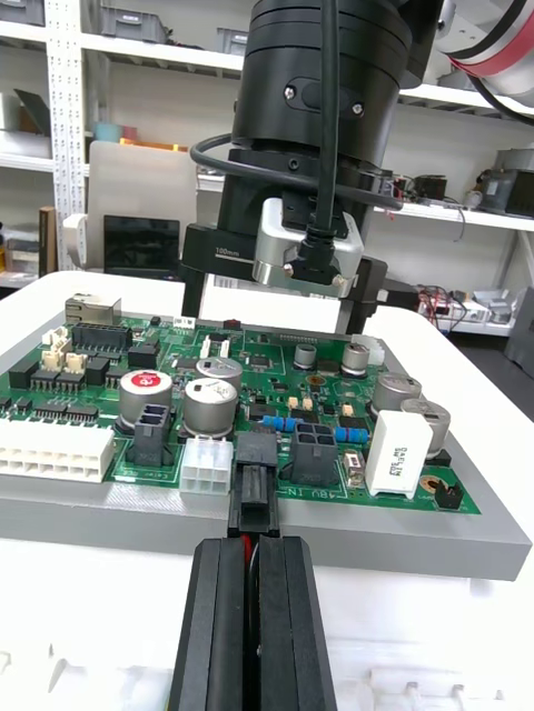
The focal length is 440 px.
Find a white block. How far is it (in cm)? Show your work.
Location: (397, 452)
Endpoints: (389, 492), (407, 413)
Apparent span = √((407 - 389)² + (492 - 413)²) = 81 px
Actual span ≈ 2.5 cm
Depth = focal length · actual span / apparent span = 440 · 2.5 / 81 = 13.6 cm
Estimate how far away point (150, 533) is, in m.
0.123
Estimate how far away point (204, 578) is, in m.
0.089
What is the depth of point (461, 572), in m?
0.126
